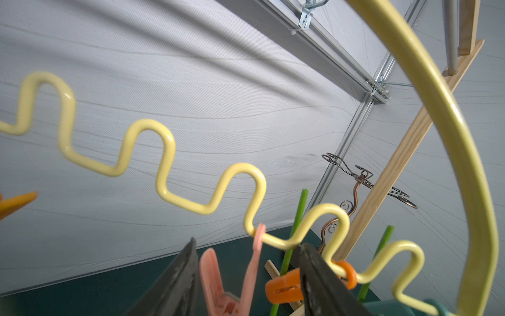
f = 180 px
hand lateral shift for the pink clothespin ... 0.014 m to the left
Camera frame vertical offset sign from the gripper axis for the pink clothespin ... down
